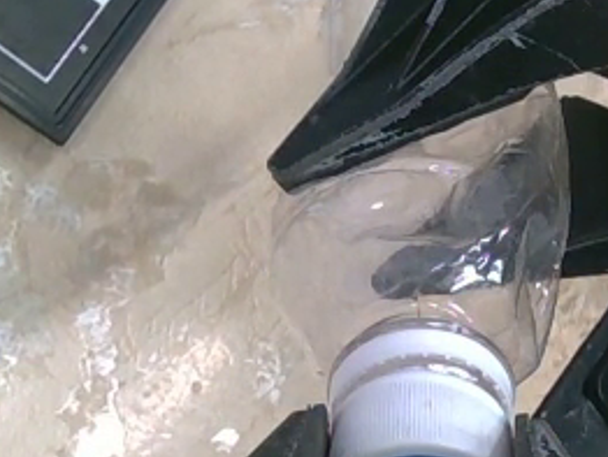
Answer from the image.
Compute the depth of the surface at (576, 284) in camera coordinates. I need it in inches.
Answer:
18.4
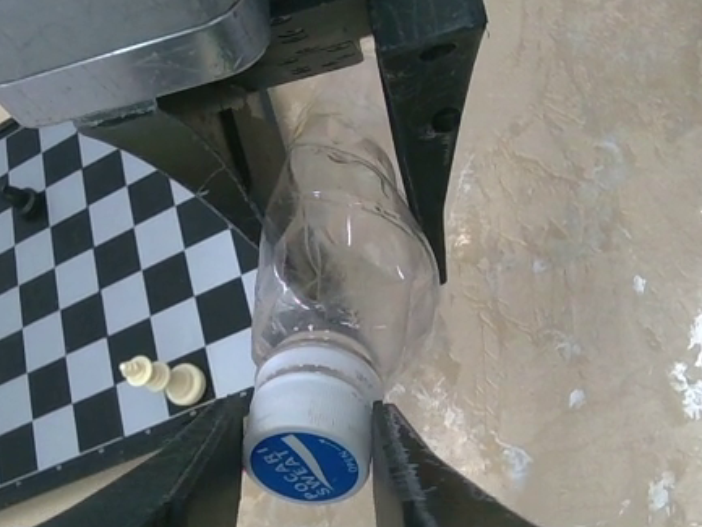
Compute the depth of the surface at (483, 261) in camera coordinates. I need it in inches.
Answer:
14.7
